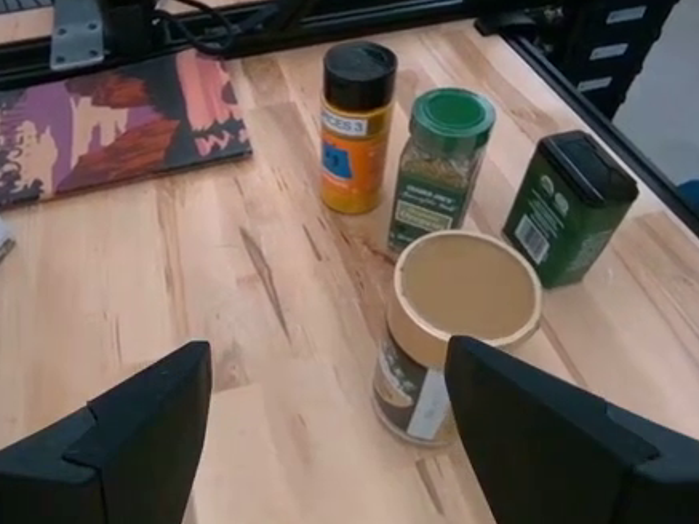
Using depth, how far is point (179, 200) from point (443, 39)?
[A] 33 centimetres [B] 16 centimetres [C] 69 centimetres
A
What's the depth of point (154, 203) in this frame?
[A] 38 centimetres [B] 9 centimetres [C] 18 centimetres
A
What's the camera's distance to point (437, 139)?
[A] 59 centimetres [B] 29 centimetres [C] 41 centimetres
B
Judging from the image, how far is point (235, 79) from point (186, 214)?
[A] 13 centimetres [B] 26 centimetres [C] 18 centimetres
C
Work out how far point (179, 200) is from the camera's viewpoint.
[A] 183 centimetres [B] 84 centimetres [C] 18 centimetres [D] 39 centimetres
D
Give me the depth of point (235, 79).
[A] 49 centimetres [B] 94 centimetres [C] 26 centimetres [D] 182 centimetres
A
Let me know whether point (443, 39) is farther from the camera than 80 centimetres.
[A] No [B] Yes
A
